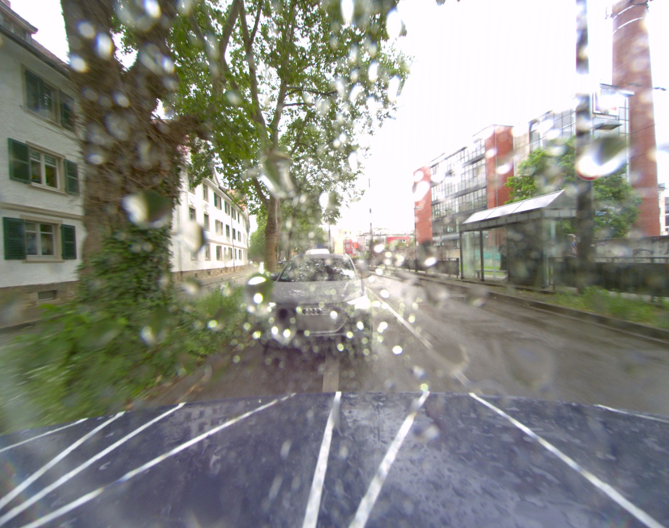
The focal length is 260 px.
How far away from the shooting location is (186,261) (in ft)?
70.4

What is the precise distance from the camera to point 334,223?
783 inches

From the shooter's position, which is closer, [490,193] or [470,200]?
[490,193]

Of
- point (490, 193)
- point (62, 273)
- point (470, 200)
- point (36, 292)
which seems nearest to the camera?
point (36, 292)

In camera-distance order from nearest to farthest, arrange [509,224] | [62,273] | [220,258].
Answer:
[509,224] → [62,273] → [220,258]

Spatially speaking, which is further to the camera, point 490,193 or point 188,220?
point 490,193

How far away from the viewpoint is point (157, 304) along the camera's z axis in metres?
3.83

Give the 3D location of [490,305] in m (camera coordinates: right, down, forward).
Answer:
(4.84, 1.30, 8.00)

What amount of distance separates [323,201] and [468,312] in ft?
46.0

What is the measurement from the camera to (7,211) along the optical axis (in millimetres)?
9560

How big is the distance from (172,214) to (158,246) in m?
0.63

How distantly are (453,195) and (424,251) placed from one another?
12195 millimetres

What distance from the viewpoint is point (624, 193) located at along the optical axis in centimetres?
2191

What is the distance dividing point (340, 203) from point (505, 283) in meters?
11.9

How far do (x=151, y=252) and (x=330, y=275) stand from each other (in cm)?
337

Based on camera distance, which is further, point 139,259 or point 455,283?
point 455,283

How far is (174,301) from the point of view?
423 cm

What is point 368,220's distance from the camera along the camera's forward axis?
2919 cm

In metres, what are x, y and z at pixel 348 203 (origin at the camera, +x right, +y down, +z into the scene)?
(1.05, -4.52, 19.45)

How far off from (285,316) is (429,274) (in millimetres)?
13838

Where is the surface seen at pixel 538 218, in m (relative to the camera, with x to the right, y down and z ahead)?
(6.48, -1.44, 8.11)

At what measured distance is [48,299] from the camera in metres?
11.0

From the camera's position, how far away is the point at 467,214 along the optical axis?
123 feet
